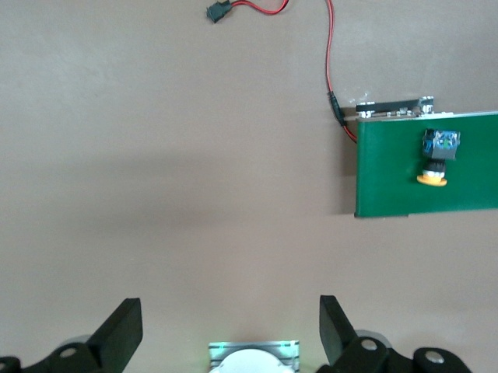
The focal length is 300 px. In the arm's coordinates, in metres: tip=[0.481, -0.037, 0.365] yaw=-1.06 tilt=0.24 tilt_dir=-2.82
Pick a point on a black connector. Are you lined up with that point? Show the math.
Black connector: pixel (219, 12)
Where the gripper would land: (254, 157)
Offset right in the image ≈ -0.051 m
Offset up in the image ≈ 0.222 m
Image right, in the arm's axes = (cos(yaw), sin(yaw)) = (cos(-1.06), sin(-1.06)) = (0.489, -0.872)
Image up, in the arm's axes = (-sin(yaw), cos(yaw)) = (0.872, 0.489)
Move = offset right × image right + offset up × image up = -0.051 × (0.489, -0.872) + 0.222 × (0.872, 0.489) = (0.169, 0.153) m
New position = tip + move = (0.481, -0.037) + (0.169, 0.153) = (0.650, 0.116) m
Length of the move = √(0.169² + 0.153²) = 0.228 m
Lined up (within 0.02 m)? 0.228 ≥ 0.02, so no
